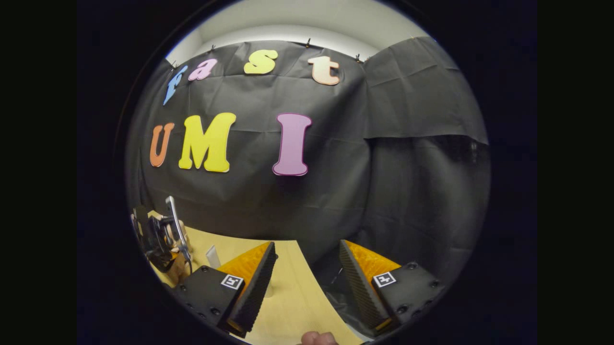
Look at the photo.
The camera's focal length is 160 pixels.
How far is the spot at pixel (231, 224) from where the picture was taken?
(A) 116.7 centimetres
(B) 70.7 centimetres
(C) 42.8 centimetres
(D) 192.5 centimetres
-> (B)
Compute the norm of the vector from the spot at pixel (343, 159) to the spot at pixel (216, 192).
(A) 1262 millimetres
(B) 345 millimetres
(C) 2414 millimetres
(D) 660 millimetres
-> (D)
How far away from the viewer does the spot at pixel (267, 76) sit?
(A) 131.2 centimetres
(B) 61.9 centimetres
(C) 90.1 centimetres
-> (B)
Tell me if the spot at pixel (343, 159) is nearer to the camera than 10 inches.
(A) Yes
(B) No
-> (B)
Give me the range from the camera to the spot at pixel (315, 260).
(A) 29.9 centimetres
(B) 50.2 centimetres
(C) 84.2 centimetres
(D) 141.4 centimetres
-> (C)
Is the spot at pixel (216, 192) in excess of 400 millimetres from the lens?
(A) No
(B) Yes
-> (B)
